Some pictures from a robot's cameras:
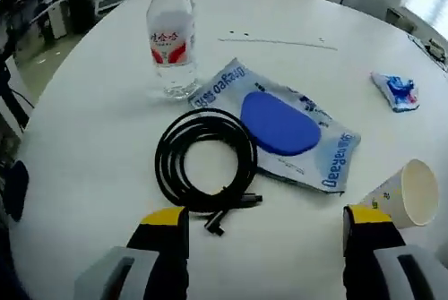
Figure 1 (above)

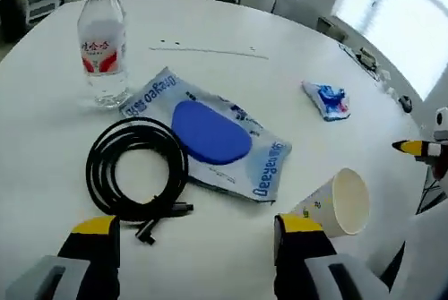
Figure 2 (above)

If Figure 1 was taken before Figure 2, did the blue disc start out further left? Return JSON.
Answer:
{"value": "no"}
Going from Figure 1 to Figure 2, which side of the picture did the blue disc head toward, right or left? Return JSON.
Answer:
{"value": "left"}
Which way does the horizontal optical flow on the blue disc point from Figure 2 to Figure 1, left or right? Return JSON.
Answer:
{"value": "right"}
